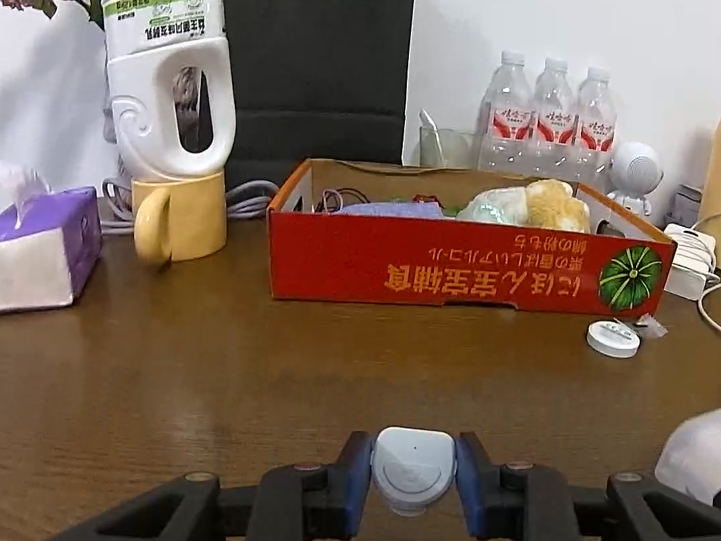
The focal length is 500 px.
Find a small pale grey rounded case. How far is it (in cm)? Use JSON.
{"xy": [415, 469], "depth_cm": 13.4}
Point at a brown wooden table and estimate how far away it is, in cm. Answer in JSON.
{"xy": [151, 396], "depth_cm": 25.4}
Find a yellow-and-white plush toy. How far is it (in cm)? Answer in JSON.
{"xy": [555, 204], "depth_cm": 48.0}
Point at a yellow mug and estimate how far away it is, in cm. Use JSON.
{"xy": [181, 216], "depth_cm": 40.7}
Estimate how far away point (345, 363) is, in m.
0.306
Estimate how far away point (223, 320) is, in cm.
33.8
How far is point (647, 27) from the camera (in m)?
0.587
